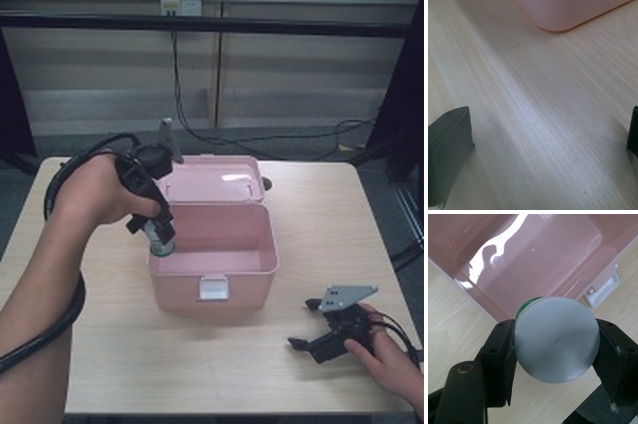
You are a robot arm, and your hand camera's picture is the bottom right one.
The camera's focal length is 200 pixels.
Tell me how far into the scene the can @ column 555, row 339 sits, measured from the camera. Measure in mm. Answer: 89 mm.
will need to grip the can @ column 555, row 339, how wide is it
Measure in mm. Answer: 39 mm.
